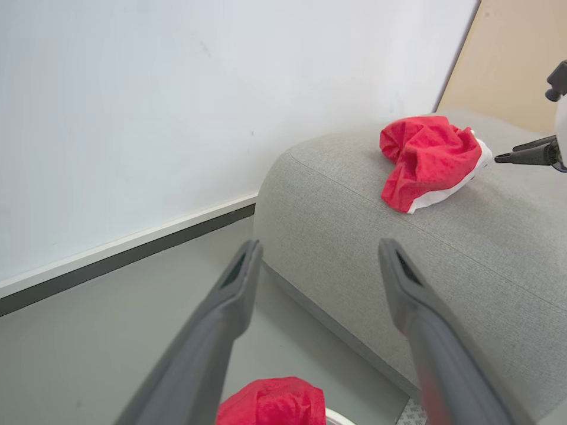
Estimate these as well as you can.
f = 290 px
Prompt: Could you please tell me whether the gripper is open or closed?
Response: It is open.

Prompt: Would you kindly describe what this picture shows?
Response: A gripper's two grey fingers point towards a grey upholstered piece of furniture with a red and white cloth on top, while another red cloth sits at the bottom of the view and a white wall stands behind.

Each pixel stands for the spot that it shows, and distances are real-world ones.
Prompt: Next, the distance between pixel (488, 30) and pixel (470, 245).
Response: ~136 cm

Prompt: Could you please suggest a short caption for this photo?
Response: Red cloths near a grey sofa

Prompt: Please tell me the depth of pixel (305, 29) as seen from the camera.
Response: ~70 cm

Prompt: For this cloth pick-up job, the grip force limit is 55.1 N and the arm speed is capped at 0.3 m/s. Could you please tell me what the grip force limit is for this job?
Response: The grip force limit is 55.1 N.

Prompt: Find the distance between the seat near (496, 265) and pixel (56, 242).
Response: ~70 cm

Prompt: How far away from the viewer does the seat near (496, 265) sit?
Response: ~32 cm

